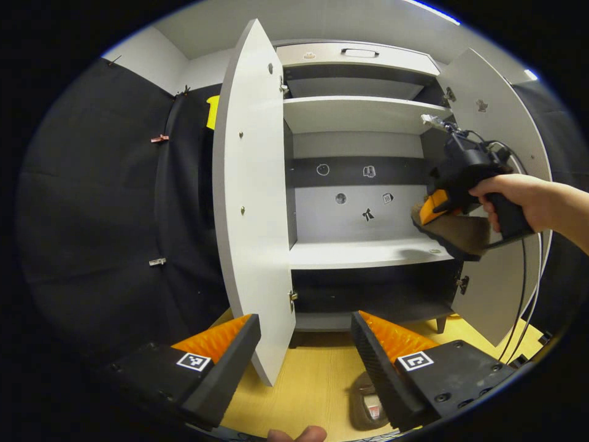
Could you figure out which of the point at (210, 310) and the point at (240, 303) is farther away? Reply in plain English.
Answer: My answer is the point at (210, 310).
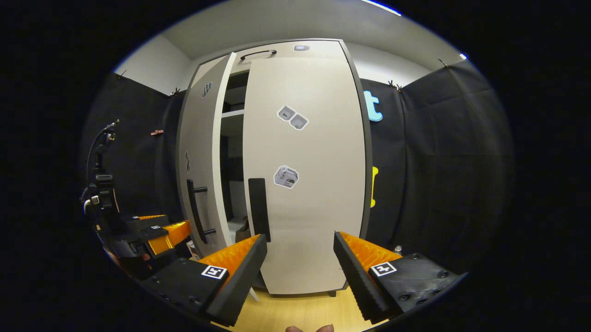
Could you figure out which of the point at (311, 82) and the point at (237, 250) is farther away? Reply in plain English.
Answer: My answer is the point at (311, 82).
